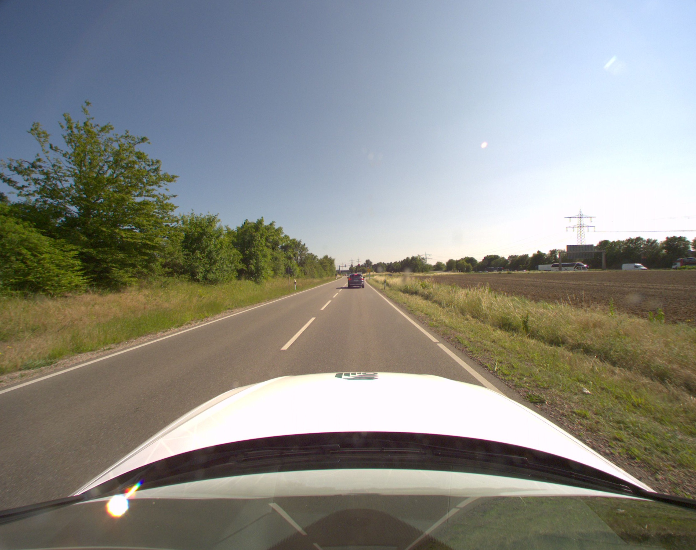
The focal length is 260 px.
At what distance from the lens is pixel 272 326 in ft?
25.7

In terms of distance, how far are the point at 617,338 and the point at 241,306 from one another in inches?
542

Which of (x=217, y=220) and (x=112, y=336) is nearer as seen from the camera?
(x=112, y=336)

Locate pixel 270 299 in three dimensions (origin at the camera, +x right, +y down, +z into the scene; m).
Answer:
(-5.49, 1.72, 17.41)

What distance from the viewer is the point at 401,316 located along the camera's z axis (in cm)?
938

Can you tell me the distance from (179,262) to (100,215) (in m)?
5.18

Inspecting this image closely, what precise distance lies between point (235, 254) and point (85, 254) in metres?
10.6

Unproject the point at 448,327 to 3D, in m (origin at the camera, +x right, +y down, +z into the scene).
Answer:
(2.64, 1.47, 7.21)

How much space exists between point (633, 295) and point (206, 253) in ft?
85.6

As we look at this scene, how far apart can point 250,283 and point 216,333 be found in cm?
1723

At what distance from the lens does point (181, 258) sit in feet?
51.6

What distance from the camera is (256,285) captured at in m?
23.6

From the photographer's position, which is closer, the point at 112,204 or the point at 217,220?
the point at 112,204

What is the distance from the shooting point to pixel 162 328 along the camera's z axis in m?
7.72

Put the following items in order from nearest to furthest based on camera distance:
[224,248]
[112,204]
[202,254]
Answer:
[112,204]
[202,254]
[224,248]

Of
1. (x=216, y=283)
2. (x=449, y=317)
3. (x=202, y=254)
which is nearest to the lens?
(x=449, y=317)

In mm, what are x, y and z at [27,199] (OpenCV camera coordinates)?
(-13778, -3092, 11020)

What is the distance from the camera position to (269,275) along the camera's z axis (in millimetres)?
30435

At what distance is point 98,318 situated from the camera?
27.6ft

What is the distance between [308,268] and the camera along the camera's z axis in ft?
155

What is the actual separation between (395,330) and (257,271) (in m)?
20.5

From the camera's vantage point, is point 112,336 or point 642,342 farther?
point 112,336

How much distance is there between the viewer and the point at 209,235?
18460 mm
